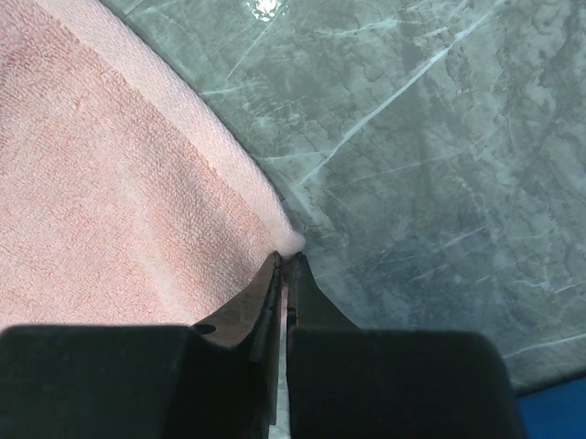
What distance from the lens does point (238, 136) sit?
0.131m

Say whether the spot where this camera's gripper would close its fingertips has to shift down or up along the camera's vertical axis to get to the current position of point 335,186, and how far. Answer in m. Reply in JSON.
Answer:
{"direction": "up", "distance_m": 0.031}

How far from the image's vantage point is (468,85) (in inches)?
4.91

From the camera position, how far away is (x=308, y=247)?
15.0cm

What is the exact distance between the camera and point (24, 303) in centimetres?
16.0

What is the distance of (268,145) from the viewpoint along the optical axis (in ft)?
0.435

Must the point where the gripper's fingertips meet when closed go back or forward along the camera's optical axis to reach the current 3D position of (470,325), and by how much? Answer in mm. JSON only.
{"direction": "forward", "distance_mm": 19}

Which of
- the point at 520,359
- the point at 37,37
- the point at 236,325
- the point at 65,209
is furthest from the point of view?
the point at 520,359

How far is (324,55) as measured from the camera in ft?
0.395

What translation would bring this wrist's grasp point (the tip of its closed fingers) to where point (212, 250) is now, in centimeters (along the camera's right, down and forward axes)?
(-3.1, -0.5, 0.2)

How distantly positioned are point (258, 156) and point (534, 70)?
10.1cm

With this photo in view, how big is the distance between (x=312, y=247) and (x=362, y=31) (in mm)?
82

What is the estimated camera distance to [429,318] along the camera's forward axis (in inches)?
6.55

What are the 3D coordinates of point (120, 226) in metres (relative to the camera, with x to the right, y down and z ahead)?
(-0.073, 0.004, 0.146)

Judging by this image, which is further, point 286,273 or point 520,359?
point 520,359

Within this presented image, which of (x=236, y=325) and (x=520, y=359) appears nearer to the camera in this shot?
(x=236, y=325)

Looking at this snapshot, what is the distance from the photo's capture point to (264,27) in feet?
0.383

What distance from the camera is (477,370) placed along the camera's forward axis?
0.102 feet

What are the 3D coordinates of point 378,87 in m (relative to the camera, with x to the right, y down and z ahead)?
(0.027, -0.045, 0.125)

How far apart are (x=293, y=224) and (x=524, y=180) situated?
0.302ft

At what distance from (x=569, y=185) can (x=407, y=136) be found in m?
0.069

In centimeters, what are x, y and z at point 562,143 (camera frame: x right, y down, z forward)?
(9.8, -2.8, 13.3)

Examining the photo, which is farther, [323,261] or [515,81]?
[323,261]

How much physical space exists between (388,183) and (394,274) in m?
0.042

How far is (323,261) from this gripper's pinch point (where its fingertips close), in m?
0.016

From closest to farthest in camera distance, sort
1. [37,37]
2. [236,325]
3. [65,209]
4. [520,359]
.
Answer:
[236,325]
[37,37]
[65,209]
[520,359]

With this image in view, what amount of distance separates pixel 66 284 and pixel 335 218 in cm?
12.1
